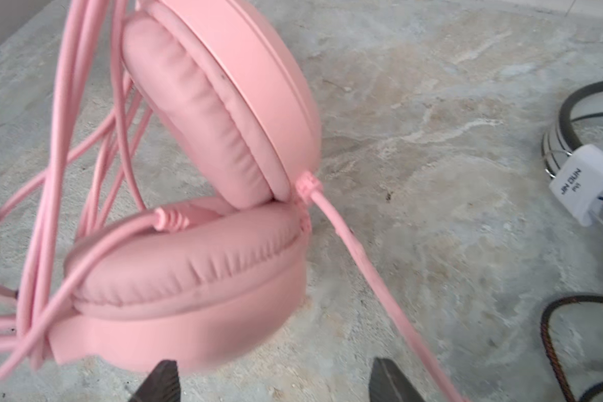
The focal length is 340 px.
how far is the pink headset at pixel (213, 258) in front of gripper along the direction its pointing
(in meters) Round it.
0.04
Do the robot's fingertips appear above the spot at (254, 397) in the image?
yes
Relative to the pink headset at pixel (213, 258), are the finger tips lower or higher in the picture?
lower
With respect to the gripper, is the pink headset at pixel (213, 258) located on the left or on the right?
left
